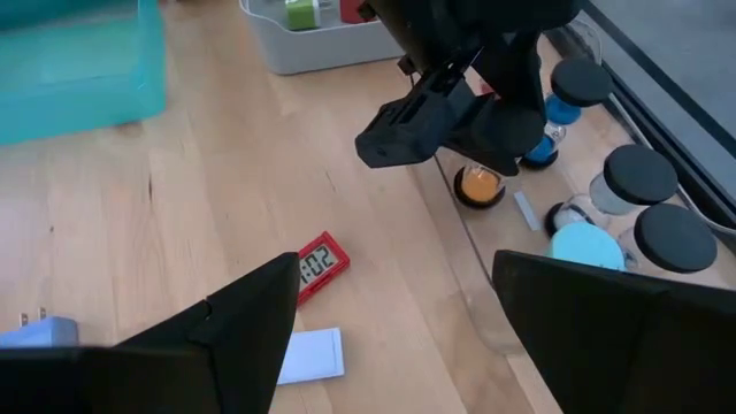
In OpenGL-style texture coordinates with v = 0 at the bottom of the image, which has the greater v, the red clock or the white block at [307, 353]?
The red clock

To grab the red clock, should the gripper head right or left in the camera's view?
Left

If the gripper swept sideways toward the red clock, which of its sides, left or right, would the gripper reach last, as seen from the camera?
Left

